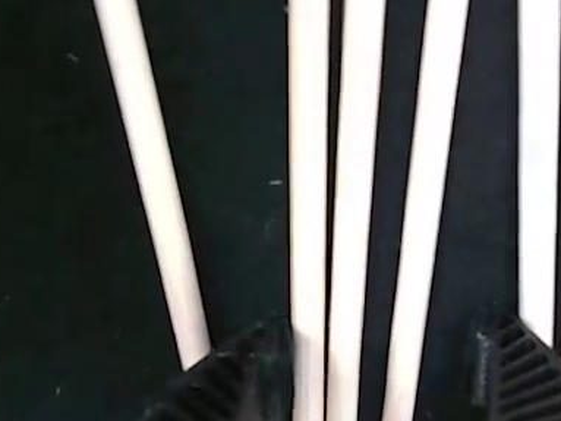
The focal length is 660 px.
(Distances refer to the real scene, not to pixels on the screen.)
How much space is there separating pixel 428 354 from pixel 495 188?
0.034 metres

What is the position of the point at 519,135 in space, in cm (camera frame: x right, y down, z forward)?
(3.9, -1.2, 10.6)

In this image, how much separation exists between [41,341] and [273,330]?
44mm

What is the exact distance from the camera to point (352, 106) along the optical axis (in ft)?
0.347

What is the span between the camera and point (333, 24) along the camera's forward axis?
0.103m

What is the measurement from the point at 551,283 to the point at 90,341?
0.084 m

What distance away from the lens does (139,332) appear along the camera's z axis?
0.409ft

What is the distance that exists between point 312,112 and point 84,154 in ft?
0.126

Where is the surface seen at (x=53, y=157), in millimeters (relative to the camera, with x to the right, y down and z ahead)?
(-37, -9, 115)

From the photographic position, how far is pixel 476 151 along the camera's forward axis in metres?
0.107

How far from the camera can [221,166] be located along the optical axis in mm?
112

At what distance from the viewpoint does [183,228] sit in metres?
0.116

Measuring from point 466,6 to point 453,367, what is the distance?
6.4 centimetres

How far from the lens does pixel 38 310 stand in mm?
125

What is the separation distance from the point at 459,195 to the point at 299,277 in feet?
0.102

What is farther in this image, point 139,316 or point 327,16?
point 139,316

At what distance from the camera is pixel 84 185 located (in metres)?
0.116

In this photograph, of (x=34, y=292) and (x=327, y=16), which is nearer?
(x=327, y=16)

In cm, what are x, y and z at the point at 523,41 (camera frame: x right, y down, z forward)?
(3.7, -2.5, 9.9)

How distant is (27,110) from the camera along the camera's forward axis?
0.112 m
